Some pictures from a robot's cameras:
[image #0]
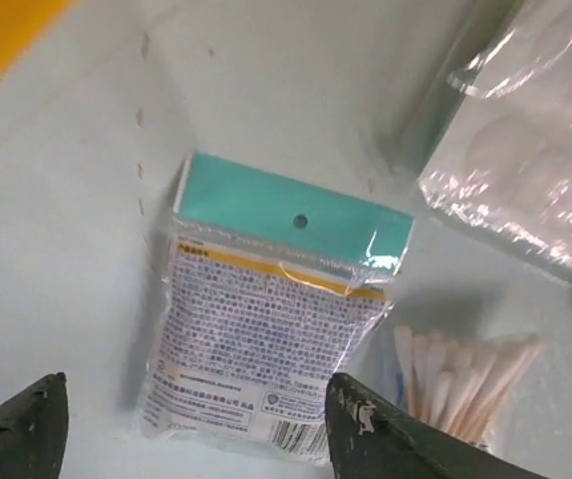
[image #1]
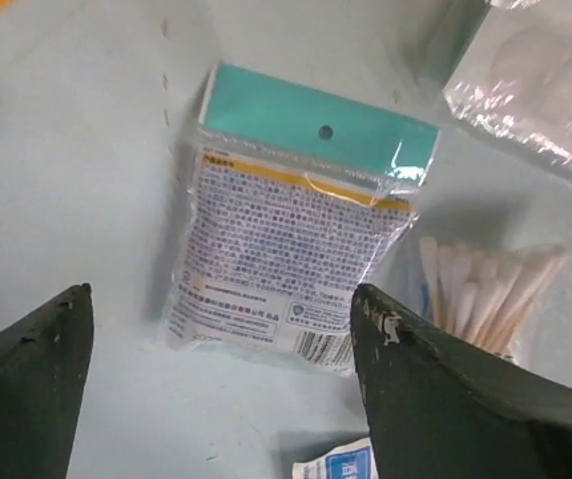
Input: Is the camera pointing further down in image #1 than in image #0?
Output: yes
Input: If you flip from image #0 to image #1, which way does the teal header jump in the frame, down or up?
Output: up
